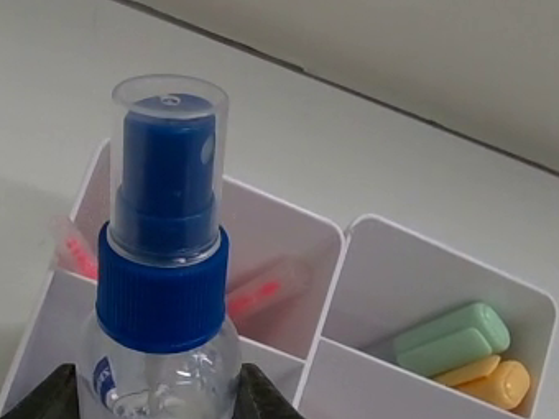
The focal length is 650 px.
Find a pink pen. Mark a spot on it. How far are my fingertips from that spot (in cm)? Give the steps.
Where the fingertips would meet: pixel (161, 375), depth ≈ 14.9 cm
Pink pen: pixel (74, 253), depth ≈ 21.1 cm
Forward = object depth - fingertip depth = 21.1 - 14.9 = 6.2 cm
Right of the fingertips ≈ -3.1 cm
Down from the fingertips ≈ -3.3 cm
Straight-line distance = √(forward² + right² + down²) = √(6.2² + (-3.1)² + (-3.3)²) = 7.7 cm
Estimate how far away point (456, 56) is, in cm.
49.7
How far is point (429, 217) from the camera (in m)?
0.469
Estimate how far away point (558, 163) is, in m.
0.571
